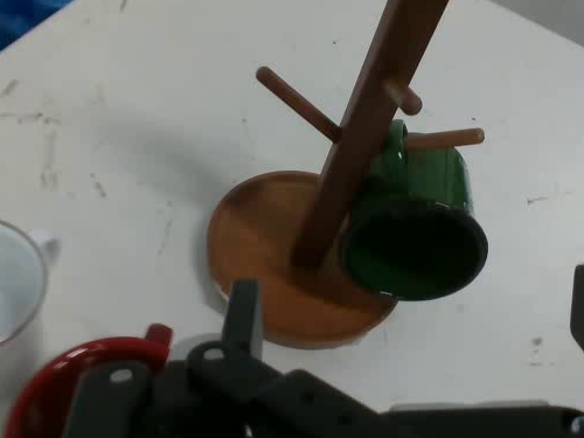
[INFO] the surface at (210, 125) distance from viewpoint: 573 millimeters.
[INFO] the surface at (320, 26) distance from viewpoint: 687 millimeters.
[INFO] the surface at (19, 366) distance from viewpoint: 403 millimeters.
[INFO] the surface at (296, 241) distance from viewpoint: 479 millimeters.
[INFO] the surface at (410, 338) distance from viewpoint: 502 millimeters.
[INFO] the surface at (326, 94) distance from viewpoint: 632 millimeters.
